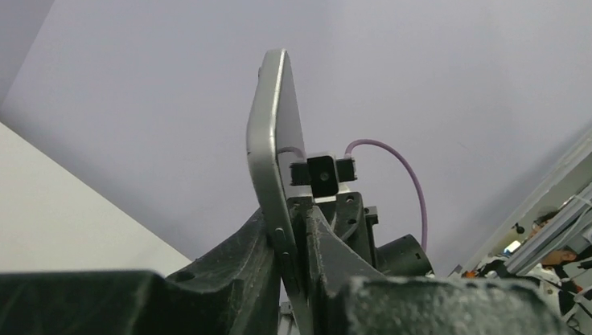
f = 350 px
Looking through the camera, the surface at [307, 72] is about 0.698 m away.
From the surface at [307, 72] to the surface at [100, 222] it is 0.495 m.
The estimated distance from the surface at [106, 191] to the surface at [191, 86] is 0.310 m.
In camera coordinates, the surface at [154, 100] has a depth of 0.721 m.
